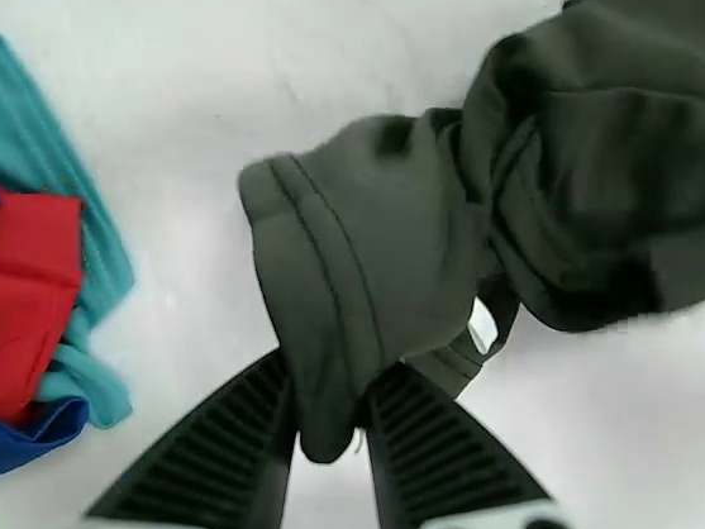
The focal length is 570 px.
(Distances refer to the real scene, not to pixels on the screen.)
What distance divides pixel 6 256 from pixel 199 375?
0.092m

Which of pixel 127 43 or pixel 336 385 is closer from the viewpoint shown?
pixel 336 385

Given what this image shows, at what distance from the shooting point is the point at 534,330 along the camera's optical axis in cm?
24.8

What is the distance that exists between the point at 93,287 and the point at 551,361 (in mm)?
201

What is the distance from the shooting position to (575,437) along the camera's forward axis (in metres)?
0.256

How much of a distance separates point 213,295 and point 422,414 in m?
0.168

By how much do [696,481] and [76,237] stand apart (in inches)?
11.39

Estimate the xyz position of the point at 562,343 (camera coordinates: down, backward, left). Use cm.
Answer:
(3.5, -24.8, -9.2)

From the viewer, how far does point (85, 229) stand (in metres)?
0.244

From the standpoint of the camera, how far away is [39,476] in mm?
279

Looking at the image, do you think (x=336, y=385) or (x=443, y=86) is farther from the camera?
(x=443, y=86)

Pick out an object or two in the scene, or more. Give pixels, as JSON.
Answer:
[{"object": "dark olive shirt", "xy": [567, 182]}, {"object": "small white label", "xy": [479, 339]}]

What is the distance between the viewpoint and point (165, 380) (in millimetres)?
265

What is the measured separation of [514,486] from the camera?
0.084m

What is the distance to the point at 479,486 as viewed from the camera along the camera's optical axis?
0.282 feet

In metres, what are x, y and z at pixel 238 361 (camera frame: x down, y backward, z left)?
(0.044, -0.260, 0.052)

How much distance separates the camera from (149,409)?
0.268m
